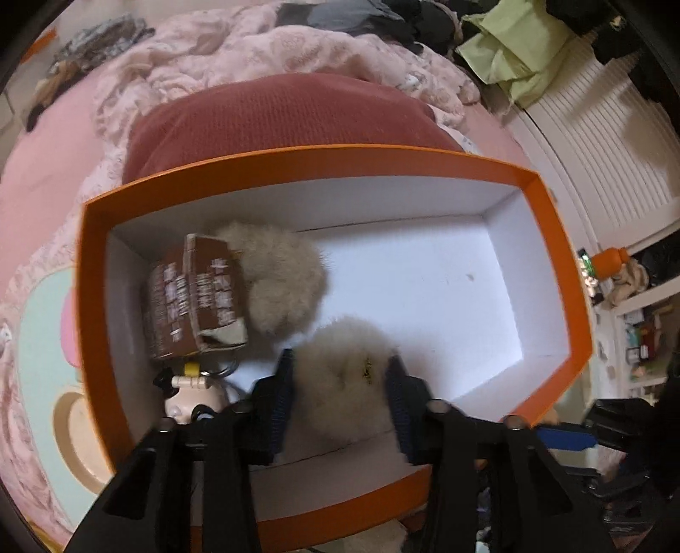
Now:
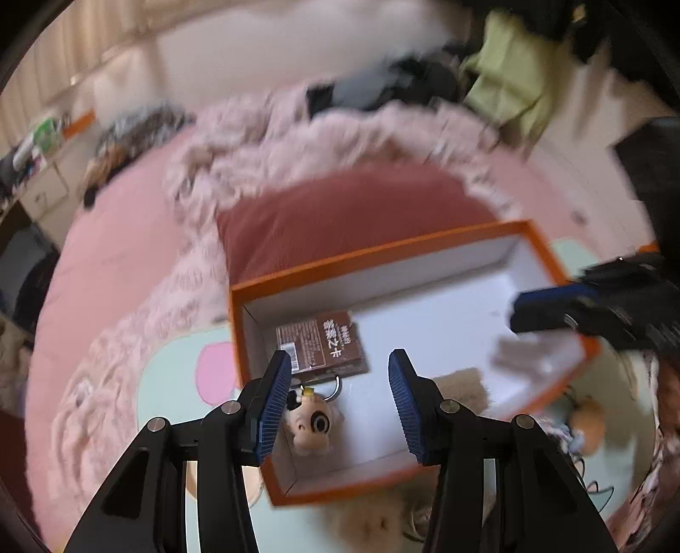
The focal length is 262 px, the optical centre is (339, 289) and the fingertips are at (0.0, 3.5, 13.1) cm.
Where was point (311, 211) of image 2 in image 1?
[225, 105]
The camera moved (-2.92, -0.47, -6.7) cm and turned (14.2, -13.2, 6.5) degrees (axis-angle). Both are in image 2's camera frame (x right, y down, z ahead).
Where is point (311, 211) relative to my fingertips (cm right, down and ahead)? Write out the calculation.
Match in image 1: (225, 105)
Lens distortion: too large to triangulate
Estimated depth ≈ 24.8 cm
Right of the camera ≈ -2.7 cm
Down from the camera ≈ -7.6 cm
From the fingertips = (right, down, depth) − fingertips = (-2.7, -7.6, 24.8) − (0.0, 3.5, 13.1) = (-2.7, -11.1, 11.7) cm
Would the fingertips close on that exact spot? no
